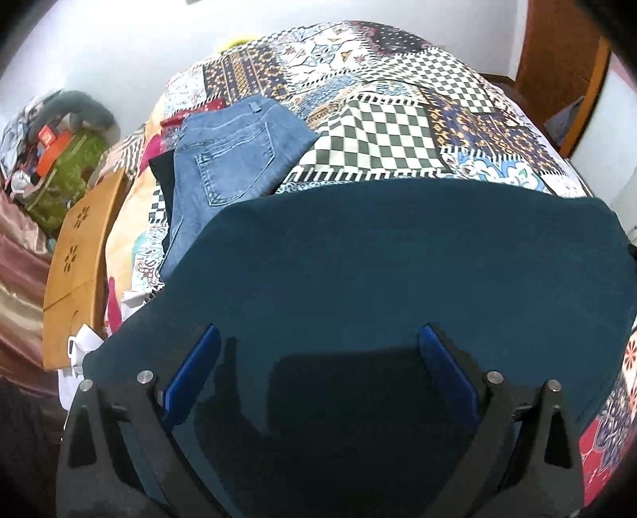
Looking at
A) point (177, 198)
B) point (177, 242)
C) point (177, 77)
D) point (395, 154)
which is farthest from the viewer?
point (177, 77)

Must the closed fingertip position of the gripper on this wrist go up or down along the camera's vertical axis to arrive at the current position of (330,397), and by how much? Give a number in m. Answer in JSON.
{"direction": "down", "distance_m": 0.031}

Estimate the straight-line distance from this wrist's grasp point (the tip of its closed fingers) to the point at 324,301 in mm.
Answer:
11

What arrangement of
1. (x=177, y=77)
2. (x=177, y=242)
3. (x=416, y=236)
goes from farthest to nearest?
1. (x=177, y=77)
2. (x=177, y=242)
3. (x=416, y=236)

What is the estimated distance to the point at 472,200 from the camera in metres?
0.15

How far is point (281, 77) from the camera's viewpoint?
0.43 meters

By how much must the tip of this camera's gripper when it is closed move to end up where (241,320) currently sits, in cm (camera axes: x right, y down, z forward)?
(-4.6, 0.3, 0.5)

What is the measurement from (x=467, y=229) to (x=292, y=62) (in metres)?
0.55

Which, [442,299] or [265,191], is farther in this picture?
[265,191]

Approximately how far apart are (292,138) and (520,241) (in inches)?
9.31

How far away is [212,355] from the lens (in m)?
0.09

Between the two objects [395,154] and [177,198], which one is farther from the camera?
[177,198]

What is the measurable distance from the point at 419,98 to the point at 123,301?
0.47m

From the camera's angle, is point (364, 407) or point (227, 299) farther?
point (227, 299)

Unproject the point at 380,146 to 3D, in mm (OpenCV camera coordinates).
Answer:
(64, -117, 237)

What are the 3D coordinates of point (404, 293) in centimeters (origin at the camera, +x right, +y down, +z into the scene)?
(4.6, 2.0, 12.7)

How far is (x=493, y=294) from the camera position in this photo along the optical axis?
11.6 cm

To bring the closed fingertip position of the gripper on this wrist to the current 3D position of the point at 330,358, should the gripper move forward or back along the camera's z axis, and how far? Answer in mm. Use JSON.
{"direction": "back", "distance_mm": 20}

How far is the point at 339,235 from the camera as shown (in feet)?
0.50

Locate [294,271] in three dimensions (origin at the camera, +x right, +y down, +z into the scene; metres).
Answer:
(-0.016, 0.009, 0.148)

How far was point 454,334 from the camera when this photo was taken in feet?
0.36

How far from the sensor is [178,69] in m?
0.86

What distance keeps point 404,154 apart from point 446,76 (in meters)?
0.29

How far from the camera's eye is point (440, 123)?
247mm

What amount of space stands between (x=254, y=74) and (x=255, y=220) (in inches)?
18.84

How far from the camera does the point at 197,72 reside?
1.397 ft

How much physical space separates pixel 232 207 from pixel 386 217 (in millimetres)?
125
